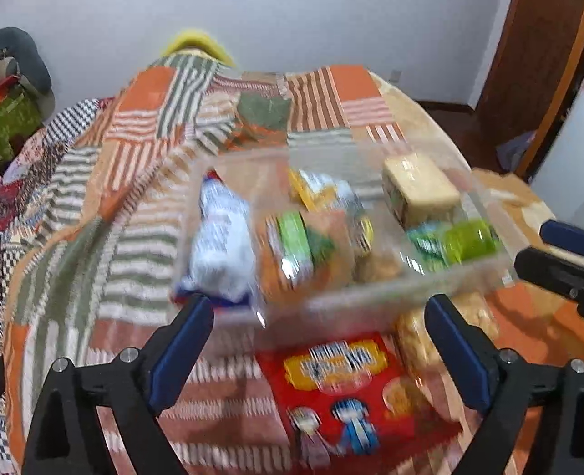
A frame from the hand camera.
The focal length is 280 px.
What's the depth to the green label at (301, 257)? Approximately 12.7 cm.
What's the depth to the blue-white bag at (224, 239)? Approximately 16.2 cm.
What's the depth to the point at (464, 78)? Approximately 162.5 cm.
